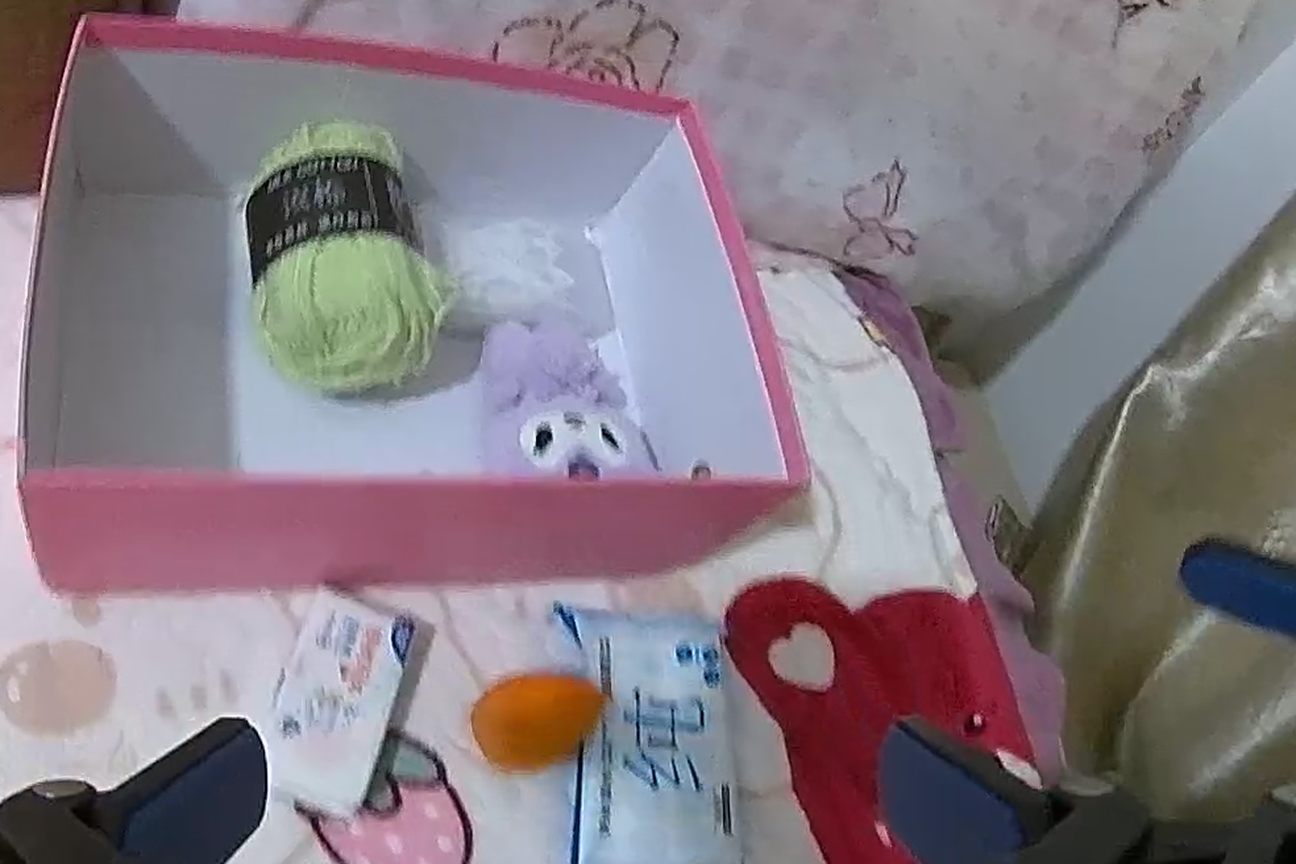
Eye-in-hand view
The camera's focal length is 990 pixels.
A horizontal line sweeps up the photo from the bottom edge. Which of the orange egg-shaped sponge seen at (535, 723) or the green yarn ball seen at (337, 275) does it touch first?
the orange egg-shaped sponge
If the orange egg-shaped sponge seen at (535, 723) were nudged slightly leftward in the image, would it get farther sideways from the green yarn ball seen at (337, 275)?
no
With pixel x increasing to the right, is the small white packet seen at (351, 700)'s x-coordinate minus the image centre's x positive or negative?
negative
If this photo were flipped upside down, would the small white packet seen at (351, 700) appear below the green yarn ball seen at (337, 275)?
no
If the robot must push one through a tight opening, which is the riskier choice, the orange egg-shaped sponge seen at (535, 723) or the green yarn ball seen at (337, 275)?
the green yarn ball
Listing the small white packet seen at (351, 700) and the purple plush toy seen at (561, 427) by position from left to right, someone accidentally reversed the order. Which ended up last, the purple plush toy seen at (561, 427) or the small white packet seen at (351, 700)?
the small white packet
